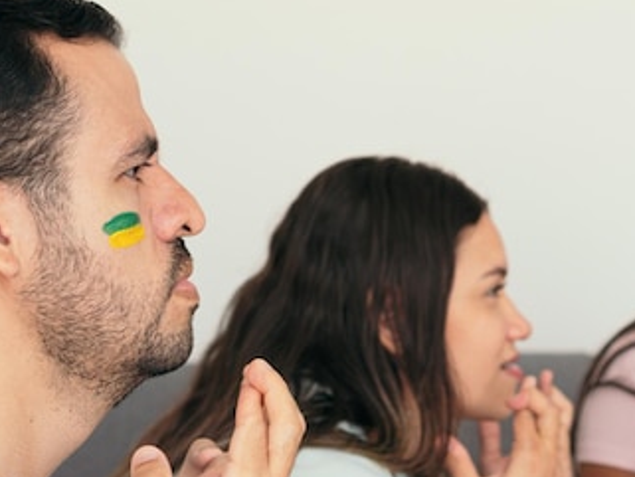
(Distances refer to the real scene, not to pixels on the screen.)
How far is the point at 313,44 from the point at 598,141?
54 cm

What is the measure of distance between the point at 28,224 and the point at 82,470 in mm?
1227

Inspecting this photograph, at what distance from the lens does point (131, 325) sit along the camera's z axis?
1254mm

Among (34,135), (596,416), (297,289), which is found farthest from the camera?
(596,416)

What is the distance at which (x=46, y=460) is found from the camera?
1.24 m

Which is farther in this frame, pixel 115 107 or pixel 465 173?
pixel 465 173

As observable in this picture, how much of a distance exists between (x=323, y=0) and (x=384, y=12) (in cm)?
11

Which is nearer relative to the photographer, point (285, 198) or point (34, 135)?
point (34, 135)

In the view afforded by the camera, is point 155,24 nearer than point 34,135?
No

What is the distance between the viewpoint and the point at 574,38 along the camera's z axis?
294 centimetres

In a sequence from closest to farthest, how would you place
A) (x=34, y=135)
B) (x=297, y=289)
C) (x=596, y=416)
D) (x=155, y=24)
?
(x=34, y=135) < (x=297, y=289) < (x=596, y=416) < (x=155, y=24)

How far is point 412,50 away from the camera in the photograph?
113 inches

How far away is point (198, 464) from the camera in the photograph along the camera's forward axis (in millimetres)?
1336

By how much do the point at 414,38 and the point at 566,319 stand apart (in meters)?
0.57

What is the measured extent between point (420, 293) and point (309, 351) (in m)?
0.14

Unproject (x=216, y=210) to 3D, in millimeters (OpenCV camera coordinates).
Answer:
(-166, -46, 2813)

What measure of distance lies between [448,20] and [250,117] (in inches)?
15.2

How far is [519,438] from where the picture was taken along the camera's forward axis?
187 centimetres

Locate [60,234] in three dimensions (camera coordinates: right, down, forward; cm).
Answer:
(-18, 0, 122)

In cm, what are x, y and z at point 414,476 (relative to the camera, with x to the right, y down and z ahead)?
(10, 26, 183)

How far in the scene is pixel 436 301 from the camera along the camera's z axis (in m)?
1.87

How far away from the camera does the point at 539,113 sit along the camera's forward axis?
2925 millimetres

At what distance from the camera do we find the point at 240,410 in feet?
4.03
